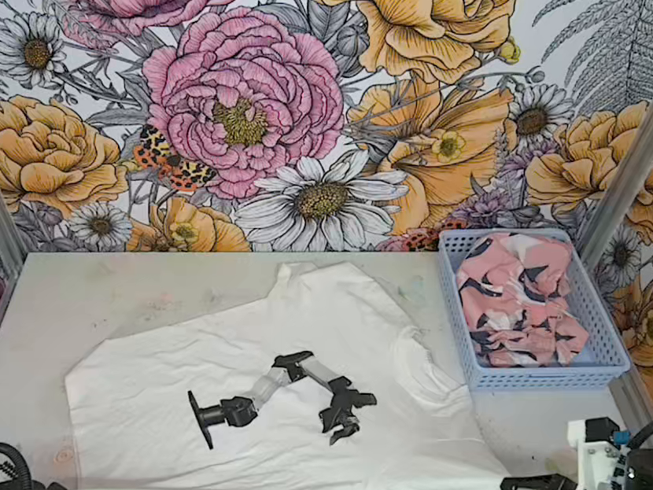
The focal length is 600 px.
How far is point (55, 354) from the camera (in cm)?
106.7
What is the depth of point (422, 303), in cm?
116.0
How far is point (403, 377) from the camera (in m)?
1.039
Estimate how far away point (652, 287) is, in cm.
107.4
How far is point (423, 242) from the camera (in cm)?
126.7
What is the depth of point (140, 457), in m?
0.952
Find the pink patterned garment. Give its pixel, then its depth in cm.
(514, 287), 111.2 cm
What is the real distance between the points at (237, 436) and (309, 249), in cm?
47.1
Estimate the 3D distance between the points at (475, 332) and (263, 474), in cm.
45.4
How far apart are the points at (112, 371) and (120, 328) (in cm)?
10.5
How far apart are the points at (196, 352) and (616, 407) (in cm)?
74.0
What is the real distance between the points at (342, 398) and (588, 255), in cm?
65.5
